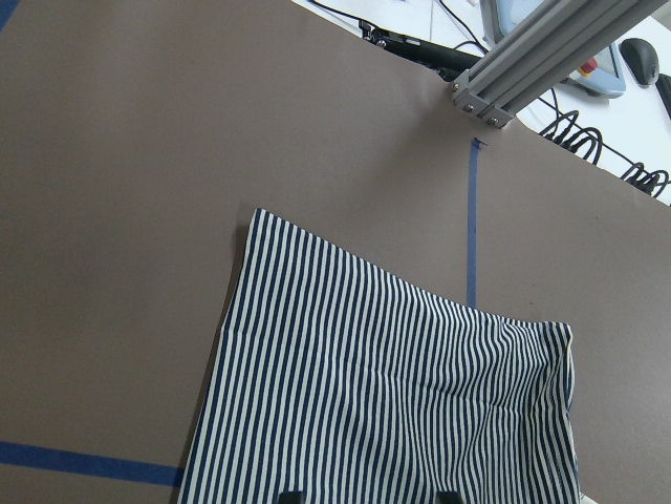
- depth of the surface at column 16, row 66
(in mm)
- 310 mm
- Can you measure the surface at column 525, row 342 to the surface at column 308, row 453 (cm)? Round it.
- 22 cm
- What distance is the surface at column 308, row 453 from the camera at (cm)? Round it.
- 31 cm
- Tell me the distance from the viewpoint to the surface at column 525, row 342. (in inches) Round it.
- 17 in
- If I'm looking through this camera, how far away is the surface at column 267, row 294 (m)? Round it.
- 0.34 m
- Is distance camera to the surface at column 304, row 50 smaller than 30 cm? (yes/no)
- no
